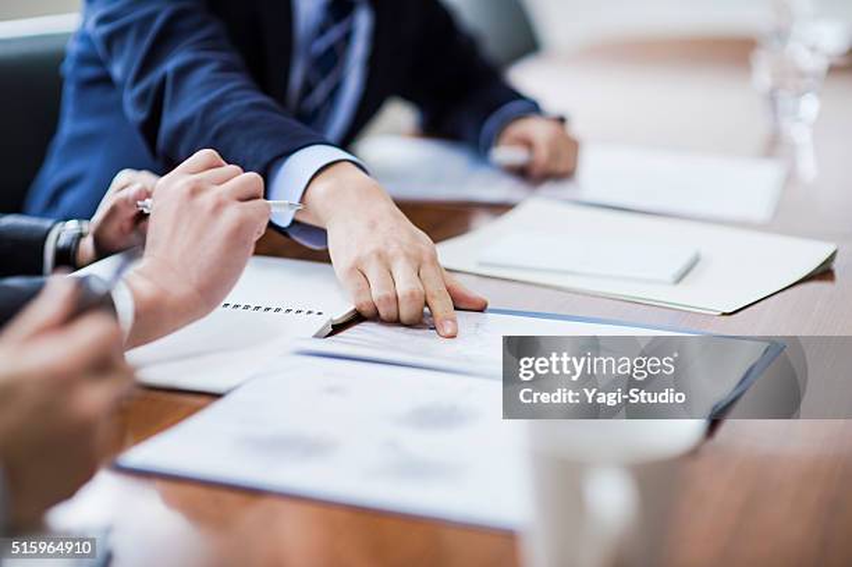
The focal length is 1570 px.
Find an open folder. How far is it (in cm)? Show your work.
Location: (698, 290)
Edge pixels: (442, 243), (826, 268)
Size in pixels = sqrt((826 - 442)**2 + (268 - 243)**2) = 385 px
Physical size ~ 28.6 cm
Depth = focal length * physical size / size in pixels = 1570 * 28.6 / 385 = 116.6 cm
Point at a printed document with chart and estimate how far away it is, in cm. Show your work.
Location: (397, 418)
Edge pixels: (119, 463), (770, 351)
Size in pixels = sqrt((770 - 119)**2 + (463 - 351)**2) = 661 px
Physical size ~ 35.8 cm
Depth = focal length * physical size / size in pixels = 1570 * 35.8 / 661 = 85.0 cm
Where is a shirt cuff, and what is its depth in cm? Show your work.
Location: (297, 184)
Edge pixels: (290, 236), (315, 145)
Size in pixels = sqrt((315 - 290)**2 + (236 - 145)**2) = 94 px
Physical size ~ 6.7 cm
Depth = focal length * physical size / size in pixels = 1570 * 6.7 / 94 = 111.9 cm
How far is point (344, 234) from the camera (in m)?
1.059
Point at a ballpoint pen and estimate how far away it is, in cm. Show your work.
Location: (272, 204)
Edge pixels: (137, 206), (304, 206)
Size in pixels = 304 - 137 = 167 px
Physical size ~ 11.5 cm
Depth = focal length * physical size / size in pixels = 1570 * 11.5 / 167 = 108.1 cm
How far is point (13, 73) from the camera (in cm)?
140.7
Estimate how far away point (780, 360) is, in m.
0.951
